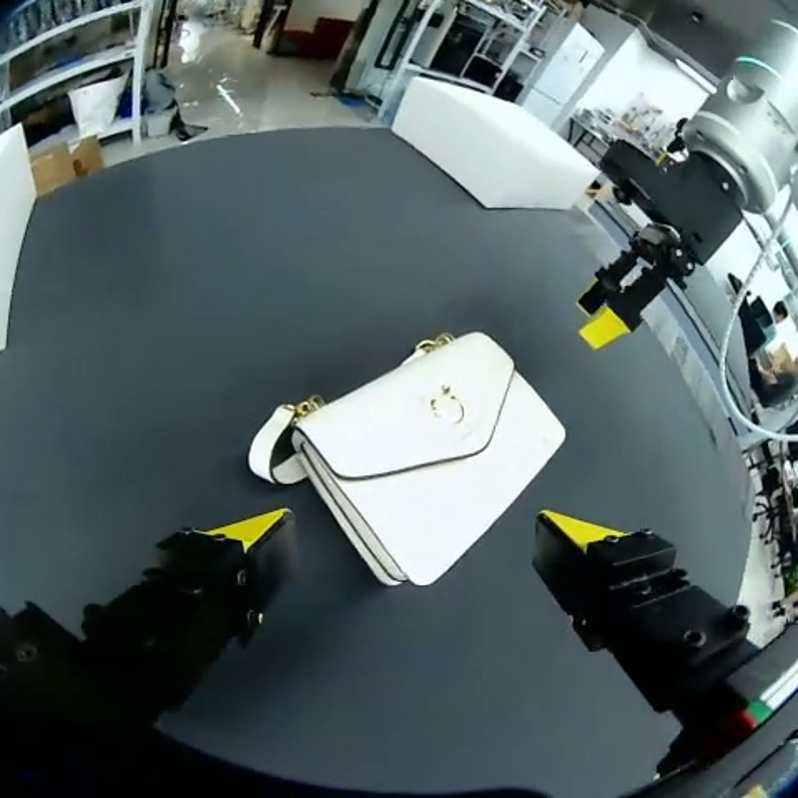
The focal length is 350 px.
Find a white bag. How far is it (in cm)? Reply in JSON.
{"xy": [419, 458], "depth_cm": 23.8}
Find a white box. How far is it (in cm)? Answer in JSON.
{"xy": [501, 153], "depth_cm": 49.0}
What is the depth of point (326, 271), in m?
0.361
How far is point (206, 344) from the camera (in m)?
0.273
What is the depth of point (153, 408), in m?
0.230
